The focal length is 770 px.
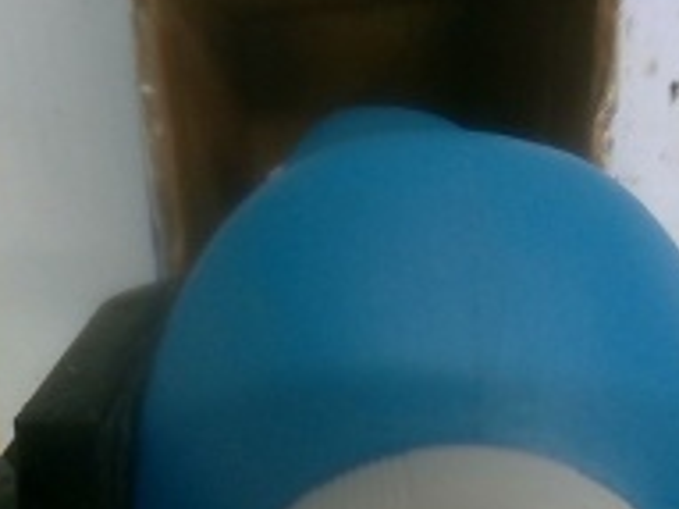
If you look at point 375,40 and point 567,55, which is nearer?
point 567,55

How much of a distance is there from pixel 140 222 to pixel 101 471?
0.277 meters

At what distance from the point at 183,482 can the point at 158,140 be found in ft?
0.358

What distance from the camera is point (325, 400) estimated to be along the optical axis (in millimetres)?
69

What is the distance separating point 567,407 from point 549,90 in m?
0.145

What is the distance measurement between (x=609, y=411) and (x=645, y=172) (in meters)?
0.283

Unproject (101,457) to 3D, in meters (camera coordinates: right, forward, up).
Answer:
(-0.023, 0.074, -0.020)

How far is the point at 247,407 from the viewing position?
7.1 cm

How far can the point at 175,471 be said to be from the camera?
74 millimetres

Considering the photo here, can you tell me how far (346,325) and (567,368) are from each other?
21 mm

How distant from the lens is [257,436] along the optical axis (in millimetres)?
70

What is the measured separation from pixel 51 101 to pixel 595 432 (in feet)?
1.025

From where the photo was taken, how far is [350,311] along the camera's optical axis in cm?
7.2

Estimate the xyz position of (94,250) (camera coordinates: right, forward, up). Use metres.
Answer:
(-0.110, 0.344, 0.001)

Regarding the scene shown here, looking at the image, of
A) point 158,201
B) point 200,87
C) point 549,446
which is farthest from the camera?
point 200,87

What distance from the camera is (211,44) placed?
243 mm

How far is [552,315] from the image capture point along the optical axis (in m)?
0.073

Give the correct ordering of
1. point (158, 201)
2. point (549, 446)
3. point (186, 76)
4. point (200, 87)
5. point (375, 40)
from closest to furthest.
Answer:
point (549, 446), point (158, 201), point (186, 76), point (200, 87), point (375, 40)

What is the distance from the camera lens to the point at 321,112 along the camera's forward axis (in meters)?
0.327

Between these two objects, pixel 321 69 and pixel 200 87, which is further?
pixel 321 69

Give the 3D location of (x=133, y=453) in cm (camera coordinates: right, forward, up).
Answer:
(-2.1, 7.9, -2.1)

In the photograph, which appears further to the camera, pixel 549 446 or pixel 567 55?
pixel 567 55

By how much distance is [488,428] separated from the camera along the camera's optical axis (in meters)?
0.068
